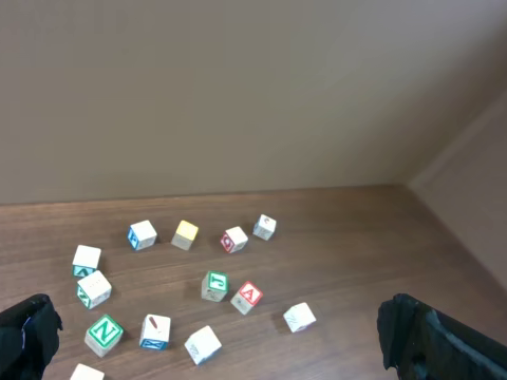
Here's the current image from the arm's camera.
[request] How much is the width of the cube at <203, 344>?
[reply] About 4 centimetres
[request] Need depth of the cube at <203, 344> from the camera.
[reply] About 42 centimetres
